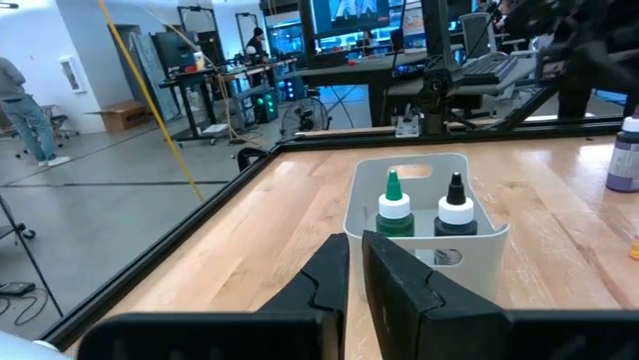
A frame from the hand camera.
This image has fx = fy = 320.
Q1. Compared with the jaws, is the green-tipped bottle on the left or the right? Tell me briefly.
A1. Hmm, right.

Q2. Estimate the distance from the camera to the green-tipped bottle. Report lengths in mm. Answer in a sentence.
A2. I'd estimate 286 millimetres.

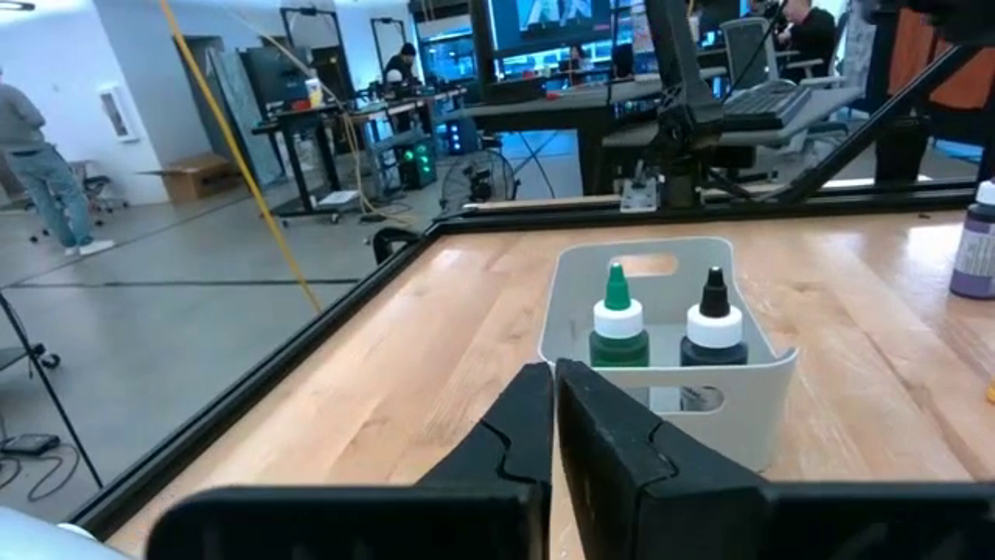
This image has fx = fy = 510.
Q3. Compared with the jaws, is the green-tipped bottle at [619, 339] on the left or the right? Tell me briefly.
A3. Hmm, right.

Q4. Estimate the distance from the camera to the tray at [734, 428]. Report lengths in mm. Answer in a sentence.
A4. I'd estimate 272 millimetres.

